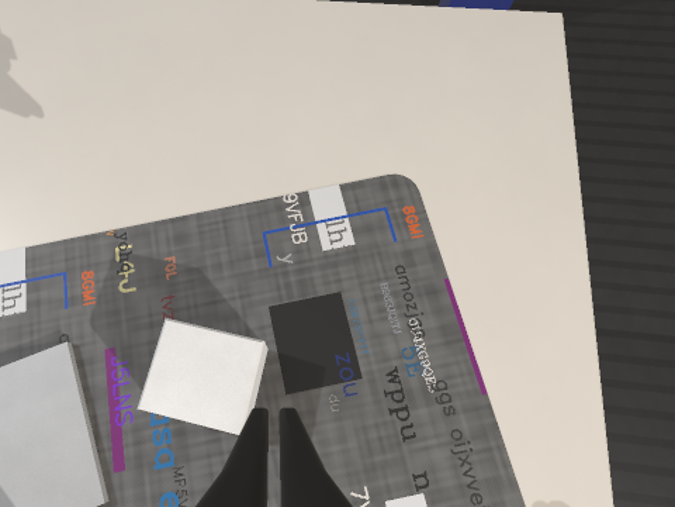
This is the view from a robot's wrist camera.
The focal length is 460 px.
the block at (204, 376) along-axis offset from the gripper tips: 8.4 cm.
the tile at (11, 438) approach depth from the fingertips: 9.5 cm.
lateral correction for the spot at pixel (363, 158): Right 5.7 cm.
fingers to the spot at pixel (218, 283) forward along the tool axis: 14.3 cm.
